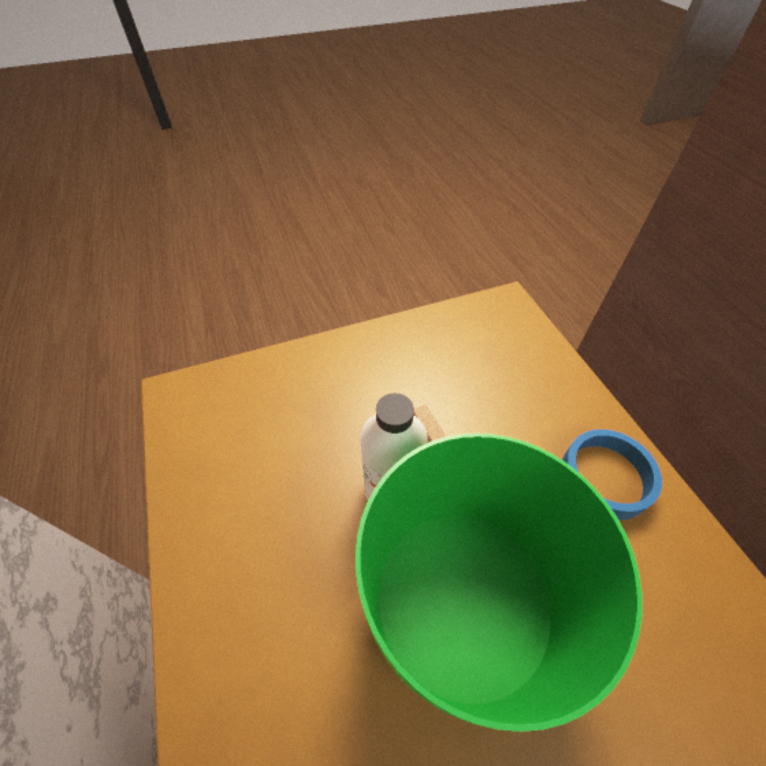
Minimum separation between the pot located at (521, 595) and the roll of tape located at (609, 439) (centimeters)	7.6
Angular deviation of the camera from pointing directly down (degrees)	37
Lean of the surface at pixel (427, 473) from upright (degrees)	3
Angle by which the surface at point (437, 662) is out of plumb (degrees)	90
